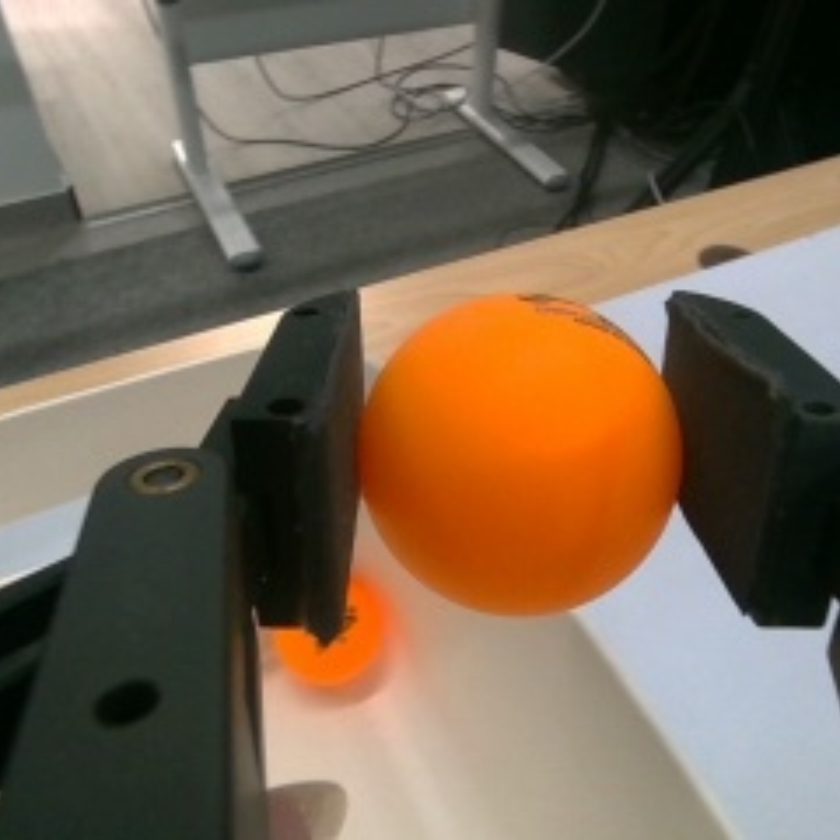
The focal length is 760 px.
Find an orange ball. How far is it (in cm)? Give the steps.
Position in the image: (327, 666)
Edge pixels: (292, 672), (384, 608)
Span in the image = sqrt((384 - 292)^2 + (672 - 608)^2) = 112 px
Actual span ≈ 4.2 cm
Distance = focal length * actual span / span in the image = 760 * 4.2 / 112 = 28.5 cm
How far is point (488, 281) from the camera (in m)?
0.531
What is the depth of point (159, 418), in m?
0.221
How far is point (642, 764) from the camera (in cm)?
16.2
